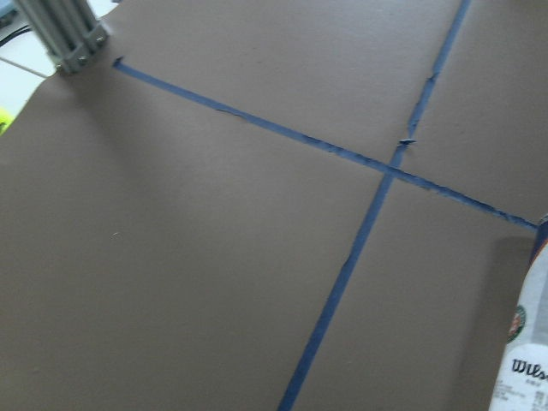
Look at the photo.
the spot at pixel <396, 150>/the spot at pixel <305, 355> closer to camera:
the spot at pixel <305, 355>
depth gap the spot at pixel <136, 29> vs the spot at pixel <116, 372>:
6.2 inches
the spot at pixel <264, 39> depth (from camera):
18.6 inches
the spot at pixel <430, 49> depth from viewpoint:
17.8 inches
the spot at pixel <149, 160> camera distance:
16.3 inches
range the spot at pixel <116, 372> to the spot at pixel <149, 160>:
8.0 inches
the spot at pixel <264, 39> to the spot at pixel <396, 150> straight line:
8.2 inches
